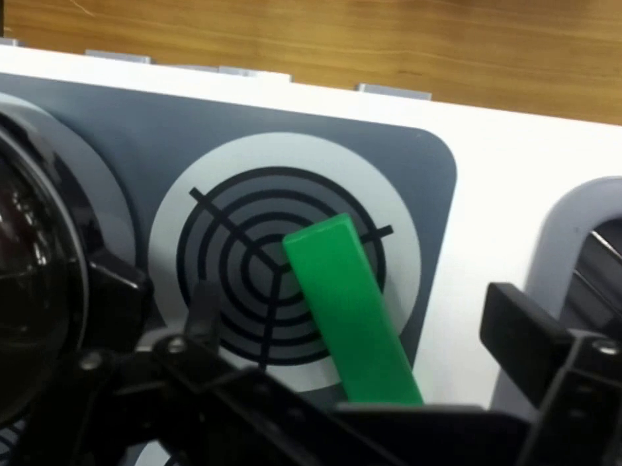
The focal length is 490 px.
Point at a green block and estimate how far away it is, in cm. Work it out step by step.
Location: (350, 310)
Opposite edges: (321, 333), (385, 307)
Size in the image = √((385 − 321)² + (333 − 307)²) = 69 px
True size ≈ 2.8 cm
Distance from the camera = focal length × true size ÷ size in the image = 490 × 2.8 ÷ 69 = 19.9 cm
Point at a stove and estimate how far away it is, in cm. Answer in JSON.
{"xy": [151, 121], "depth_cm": 20.4}
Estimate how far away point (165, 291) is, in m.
0.223
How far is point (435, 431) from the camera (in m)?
0.090
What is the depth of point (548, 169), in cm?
18.9
